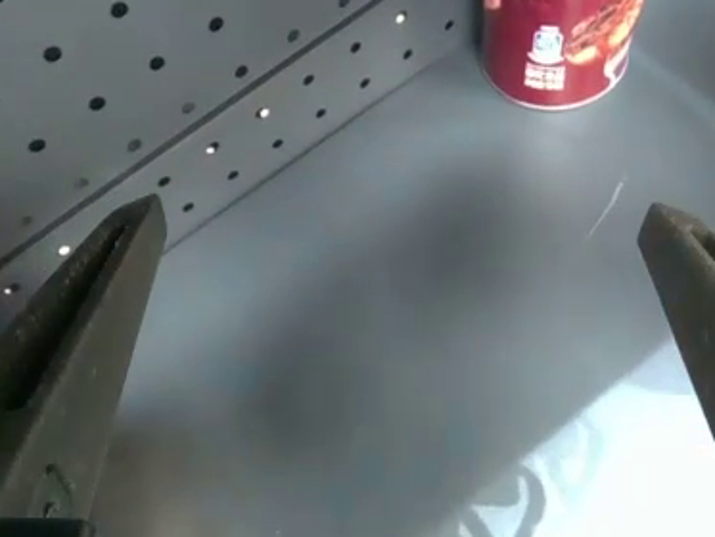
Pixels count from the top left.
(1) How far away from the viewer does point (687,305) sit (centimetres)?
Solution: 11 cm
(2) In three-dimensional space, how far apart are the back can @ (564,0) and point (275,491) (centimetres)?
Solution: 21 cm
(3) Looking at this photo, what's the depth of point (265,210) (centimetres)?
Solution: 29 cm
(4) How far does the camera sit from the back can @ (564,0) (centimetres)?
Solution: 22 cm
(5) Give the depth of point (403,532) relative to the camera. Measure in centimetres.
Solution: 22 cm
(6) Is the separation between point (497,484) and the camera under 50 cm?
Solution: Yep
